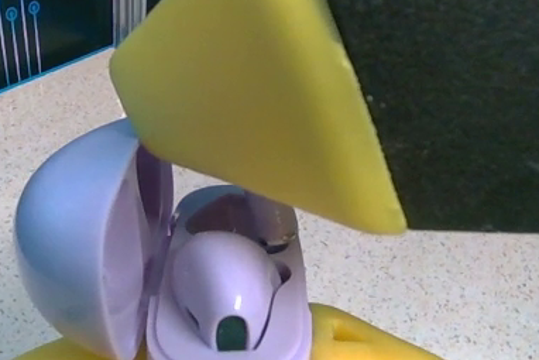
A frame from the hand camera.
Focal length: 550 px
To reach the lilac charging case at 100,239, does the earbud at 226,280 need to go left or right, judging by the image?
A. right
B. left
B
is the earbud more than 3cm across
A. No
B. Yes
A
